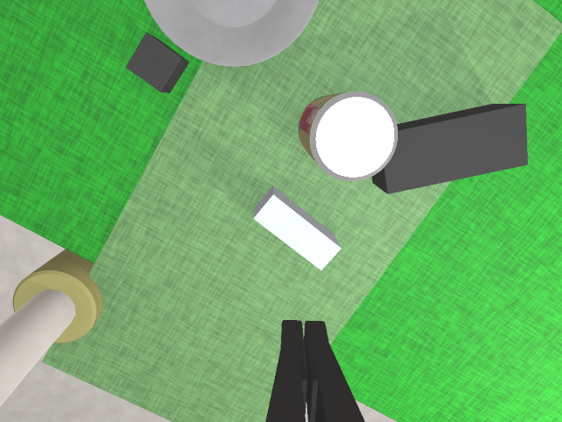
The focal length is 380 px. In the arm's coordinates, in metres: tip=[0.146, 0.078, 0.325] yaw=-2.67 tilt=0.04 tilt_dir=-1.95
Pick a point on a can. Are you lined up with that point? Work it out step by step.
Can: at (349, 134)
Where the gripper would land: (278, 178)
Offset right in the picture ≈ 0.047 m
Offset up in the picture ≈ 0.056 m
Picture right, in the arm's axes = (cos(yaw), sin(yaw)) = (cos(-2.67), sin(-2.67)) = (-0.891, -0.454)
Picture up, in the arm's axes = (-sin(yaw), cos(yaw)) = (0.454, -0.891)
Move = offset right * picture right + offset up * picture up = 0.047 * (-0.891, -0.454) + 0.056 * (0.454, -0.891) = (-0.016, -0.071) m
New position = tip + move = (0.146, 0.078) + (-0.016, -0.071) = (0.130, 0.007) m
Length of the move = sqrt((-0.016)^2 + (-0.071)^2) = 0.073 m
Lined up (within 0.02 m)? 0.073 >= 0.02, so no
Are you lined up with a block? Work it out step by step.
Block: at (296, 228)
Where the gripper would land: (278, 178)
Offset right in the picture ≈ 0.017 m
Offset up in the picture ≈ -0.041 m
Picture right, in the arm's axes = (cos(yaw), sin(yaw)) = (cos(-2.67), sin(-2.67)) = (-0.891, -0.454)
Picture up, in the arm's axes = (-sin(yaw), cos(yaw)) = (0.454, -0.891)
Move = offset right * picture right + offset up * picture up = 0.017 * (-0.891, -0.454) + (-0.041) * (0.454, -0.891) = (-0.034, 0.029) m
New position = tip + move = (0.146, 0.078) + (-0.034, 0.029) = (0.112, 0.107) m
Length of the move = sqrt((-0.034)^2 + 0.029^2) = 0.045 m
Lined up (within 0.02 m)? 0.045 >= 0.02, so no
